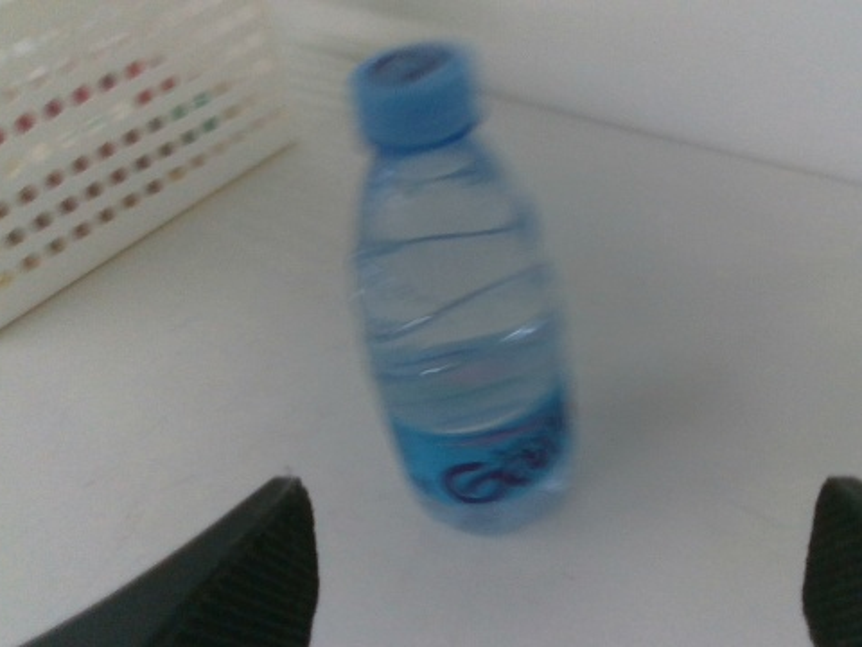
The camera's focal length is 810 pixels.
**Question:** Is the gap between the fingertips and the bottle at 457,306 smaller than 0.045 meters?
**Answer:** No.

